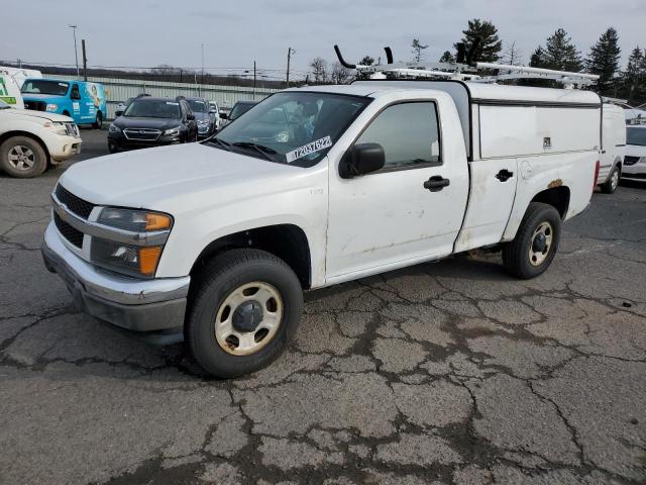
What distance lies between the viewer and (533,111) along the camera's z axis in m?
4.79

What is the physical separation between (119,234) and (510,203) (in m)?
3.40

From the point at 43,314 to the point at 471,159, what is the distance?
362cm

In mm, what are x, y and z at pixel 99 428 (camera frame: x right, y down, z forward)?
(-1195, 995, 2764)

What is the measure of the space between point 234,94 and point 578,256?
1370 inches

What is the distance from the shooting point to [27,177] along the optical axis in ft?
32.0

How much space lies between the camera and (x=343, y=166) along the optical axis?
135 inches

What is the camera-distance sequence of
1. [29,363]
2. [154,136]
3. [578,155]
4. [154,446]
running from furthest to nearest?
[154,136] → [578,155] → [29,363] → [154,446]

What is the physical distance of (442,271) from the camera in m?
5.53

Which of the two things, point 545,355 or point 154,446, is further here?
point 545,355

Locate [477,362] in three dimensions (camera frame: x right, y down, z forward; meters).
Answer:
(1.10, 0.85, 3.68)

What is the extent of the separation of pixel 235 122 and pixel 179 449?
2.78 metres

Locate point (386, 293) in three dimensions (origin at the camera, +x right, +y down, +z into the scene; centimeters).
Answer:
(59, 48, 482)

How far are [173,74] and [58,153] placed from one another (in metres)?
51.4

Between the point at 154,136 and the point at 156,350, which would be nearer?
the point at 156,350

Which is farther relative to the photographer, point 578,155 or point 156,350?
point 578,155

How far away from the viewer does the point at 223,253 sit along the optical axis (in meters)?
3.21

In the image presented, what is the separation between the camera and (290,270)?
3.35 meters

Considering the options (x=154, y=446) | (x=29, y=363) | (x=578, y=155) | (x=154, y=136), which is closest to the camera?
(x=154, y=446)

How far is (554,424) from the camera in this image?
3.00m

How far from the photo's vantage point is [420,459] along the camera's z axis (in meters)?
2.66

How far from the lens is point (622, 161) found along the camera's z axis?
11789mm

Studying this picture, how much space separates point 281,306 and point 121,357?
114cm
